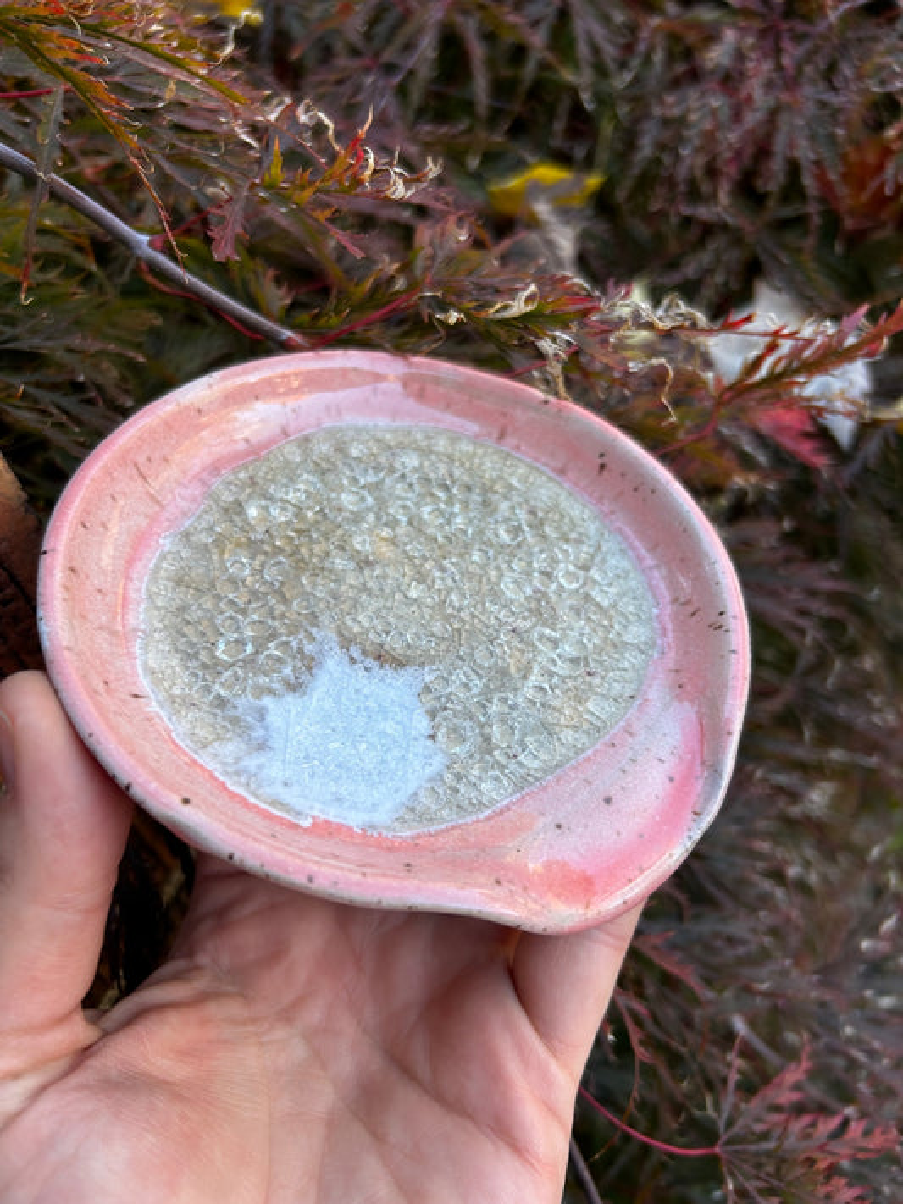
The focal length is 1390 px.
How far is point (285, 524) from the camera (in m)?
0.24
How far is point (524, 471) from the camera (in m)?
0.26
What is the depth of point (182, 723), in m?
0.22
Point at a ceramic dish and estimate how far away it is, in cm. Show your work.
Location: (390, 712)
Opposite edges: (49, 524), (736, 747)
Apparent size = sqrt((736 - 49)**2 + (747 - 524)**2) = 722 px
Real size ~ 12.0 cm
Distance = focal length * real size / apparent size = 1390 * 12.0 / 722 = 23.1 cm
